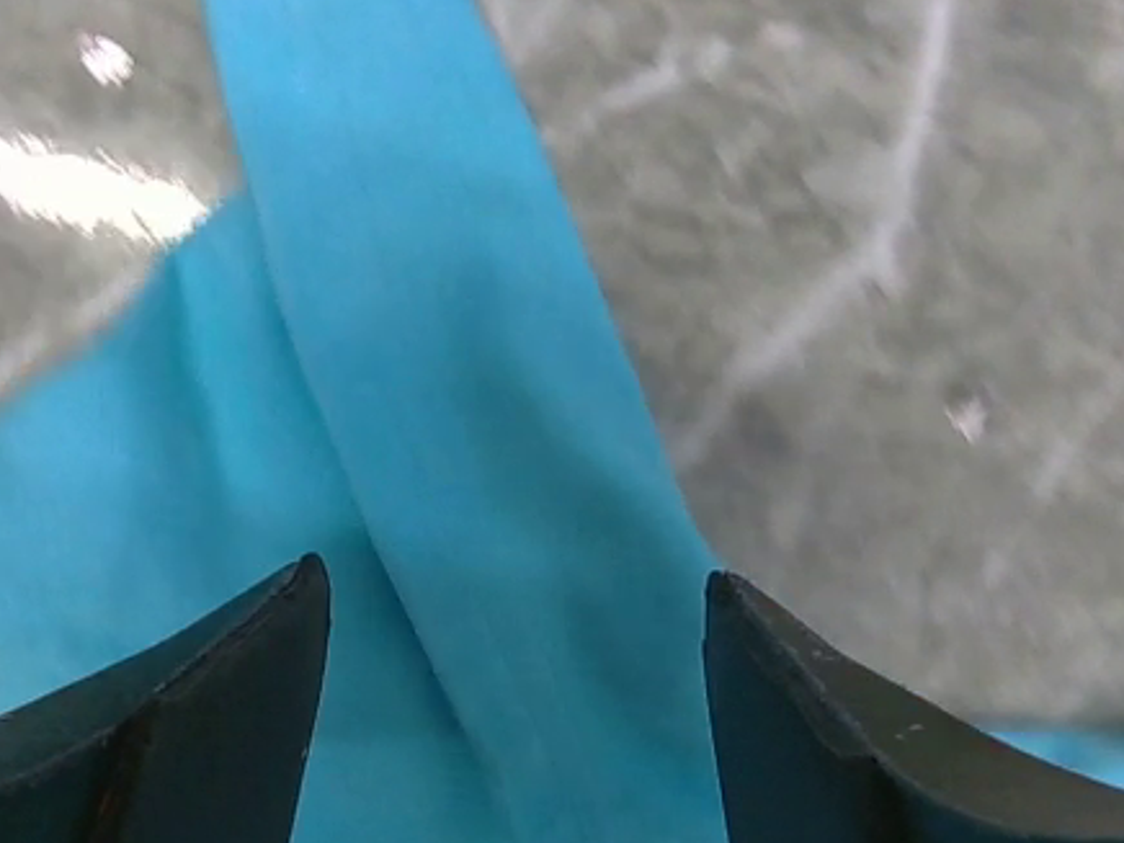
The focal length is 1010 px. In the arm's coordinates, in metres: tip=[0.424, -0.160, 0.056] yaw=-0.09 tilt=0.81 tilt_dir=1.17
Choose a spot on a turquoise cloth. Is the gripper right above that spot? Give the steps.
Turquoise cloth: pixel (369, 372)
Spot straight below the gripper: (464, 548)
Offset right in the picture ~ -0.017 m
Offset up in the picture ~ 0.031 m
Picture right, in the arm's axes = (cos(yaw), sin(yaw)) = (cos(-0.09), sin(-0.09)) = (0.996, -0.090)
Picture up, in the arm's axes = (-sin(yaw), cos(yaw)) = (0.090, 0.996)
Move = offset right * picture right + offset up * picture up = -0.017 * (0.996, -0.090) + 0.031 * (0.090, 0.996) = (-0.014, 0.032) m
Goal = tip + move = (0.424, -0.160) + (-0.014, 0.032) = (0.410, -0.128) m
Length of the move = sqrt((-0.014)**2 + 0.032**2) = 0.035 m
Lined up (within 0.02 m)? 0.035 >= 0.02, so no
